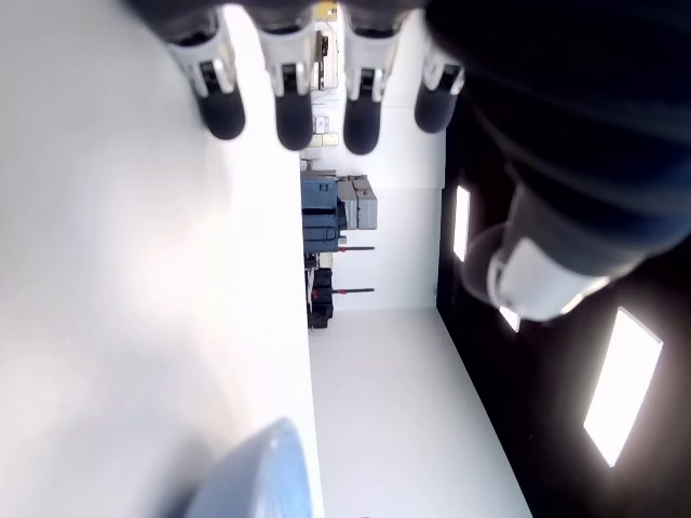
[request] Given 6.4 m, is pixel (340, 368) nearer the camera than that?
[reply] Yes.
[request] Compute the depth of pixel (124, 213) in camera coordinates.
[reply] 0.08 m.
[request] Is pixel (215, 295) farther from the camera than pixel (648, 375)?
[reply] No.
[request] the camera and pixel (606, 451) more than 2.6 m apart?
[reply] No.
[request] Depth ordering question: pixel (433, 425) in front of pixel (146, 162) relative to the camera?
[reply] No.
